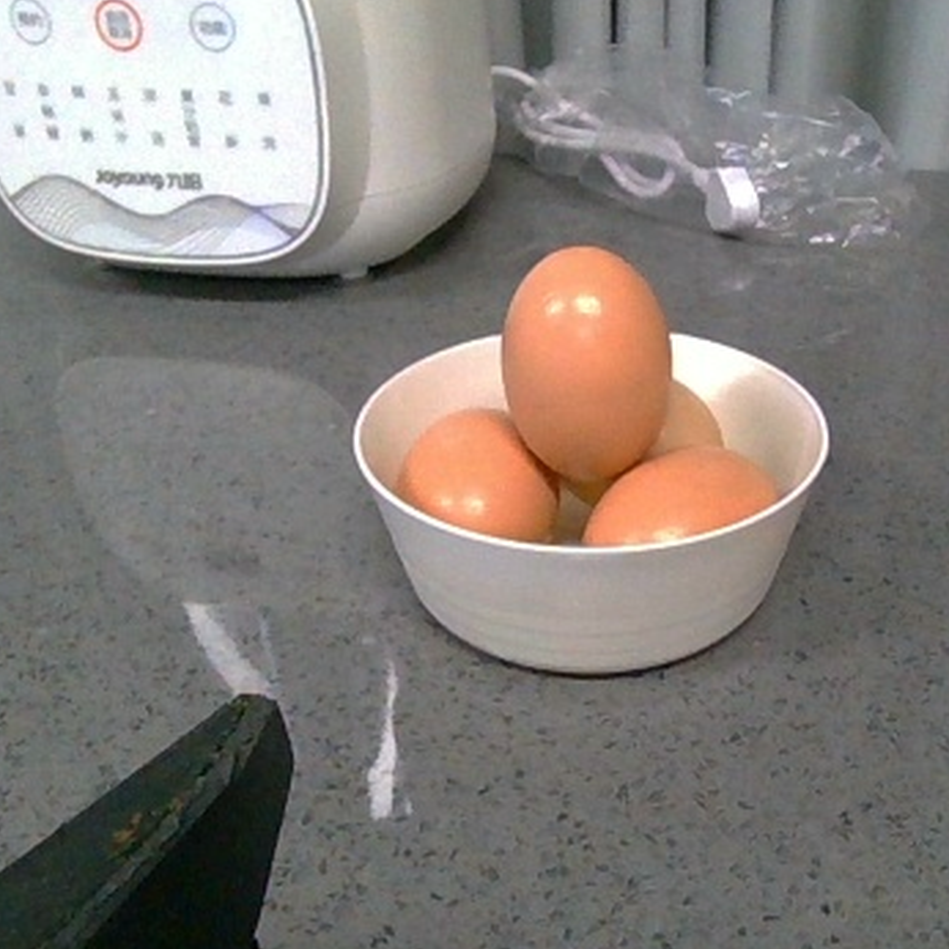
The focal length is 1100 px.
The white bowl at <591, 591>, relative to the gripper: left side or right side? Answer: left
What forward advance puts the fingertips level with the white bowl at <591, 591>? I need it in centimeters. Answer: 12.0 centimeters
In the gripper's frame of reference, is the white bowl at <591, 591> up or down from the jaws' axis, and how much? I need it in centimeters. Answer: down 7.0 centimeters
